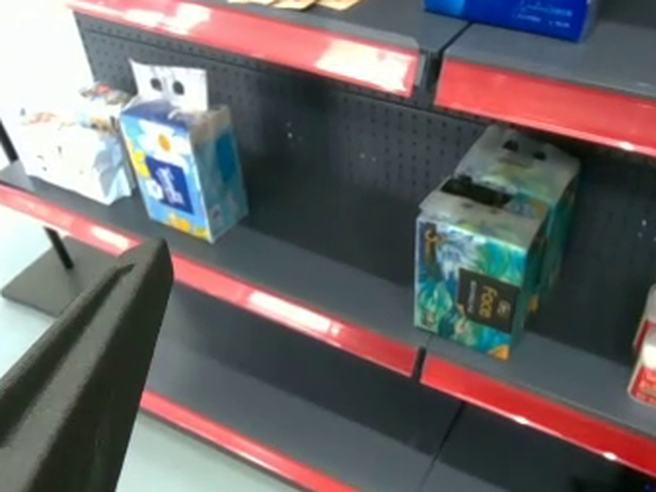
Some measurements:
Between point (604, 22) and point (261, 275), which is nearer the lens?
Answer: Point (604, 22)
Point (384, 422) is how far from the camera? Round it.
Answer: 1.11 metres
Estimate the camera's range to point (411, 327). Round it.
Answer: 0.82 metres
